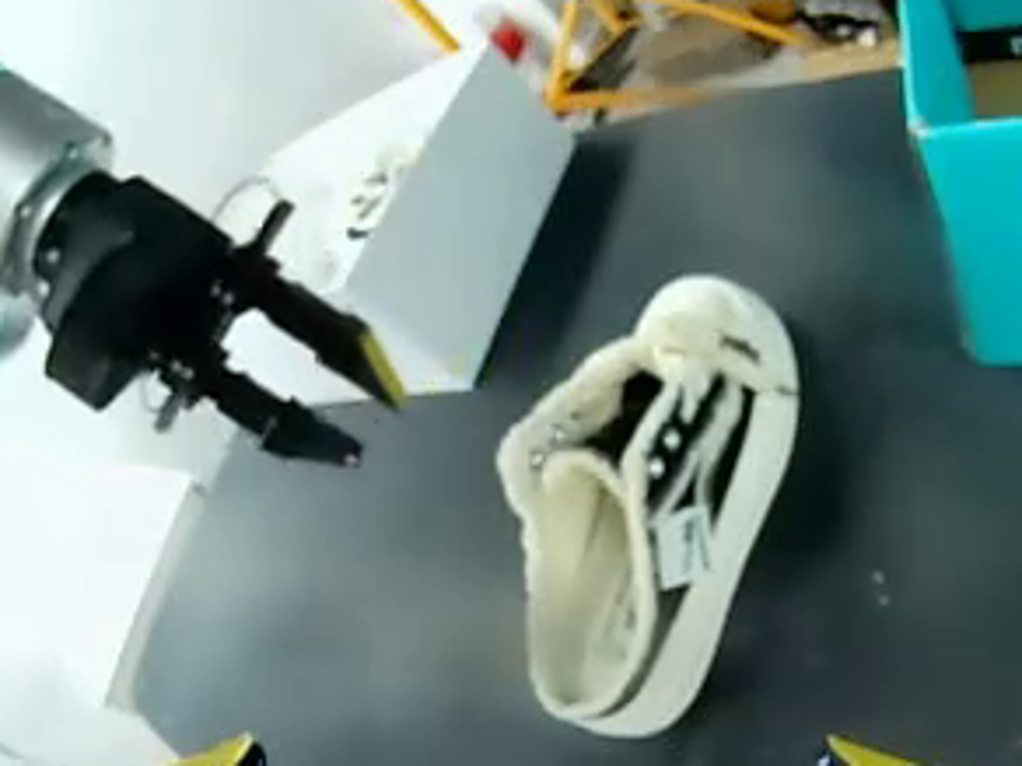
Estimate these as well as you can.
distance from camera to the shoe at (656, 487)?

around 33.0 cm

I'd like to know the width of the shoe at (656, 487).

around 13.9 cm

